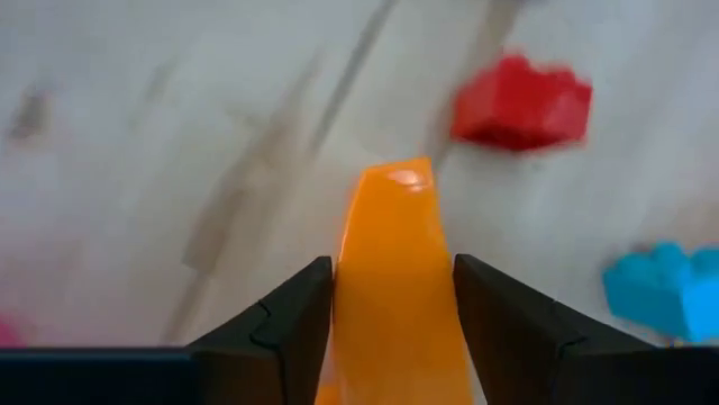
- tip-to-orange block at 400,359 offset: 0 cm to the right / 2 cm down / 2 cm back
